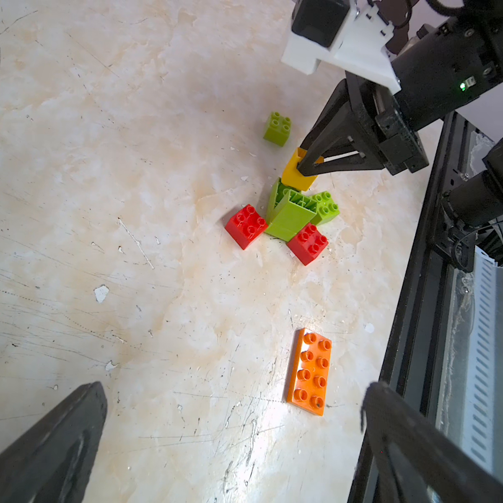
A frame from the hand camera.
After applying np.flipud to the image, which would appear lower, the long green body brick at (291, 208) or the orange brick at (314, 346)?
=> The long green body brick
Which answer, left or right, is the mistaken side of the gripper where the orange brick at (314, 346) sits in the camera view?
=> Left
